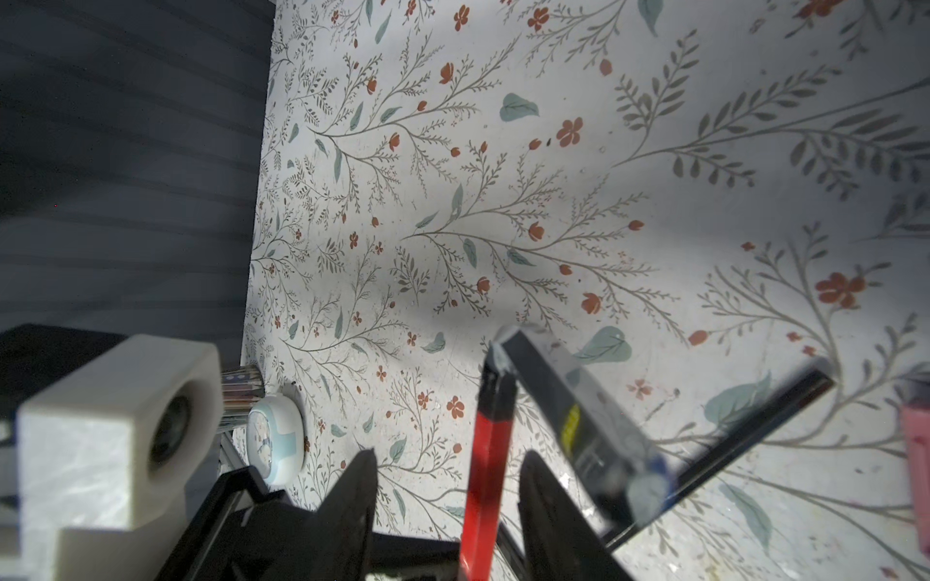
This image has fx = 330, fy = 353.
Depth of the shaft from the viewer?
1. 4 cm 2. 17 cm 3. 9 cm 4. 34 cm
3
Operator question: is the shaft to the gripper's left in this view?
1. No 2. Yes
1
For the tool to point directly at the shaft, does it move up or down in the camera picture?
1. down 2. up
2
